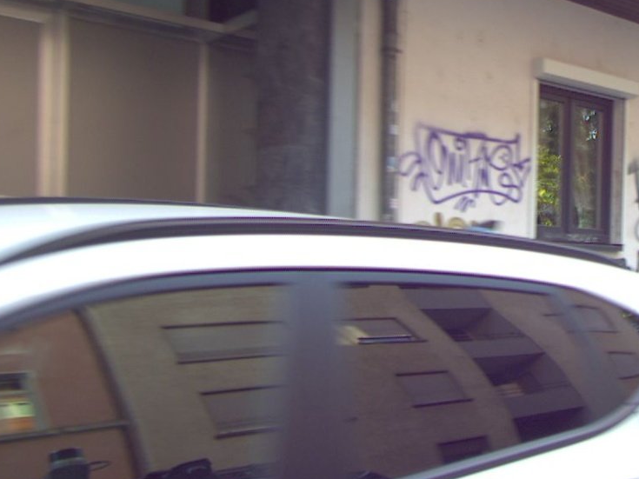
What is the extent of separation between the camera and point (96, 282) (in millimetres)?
1391

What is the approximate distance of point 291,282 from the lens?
156cm

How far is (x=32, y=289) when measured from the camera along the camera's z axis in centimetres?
137

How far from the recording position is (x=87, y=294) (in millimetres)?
1377

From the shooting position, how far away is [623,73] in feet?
23.6
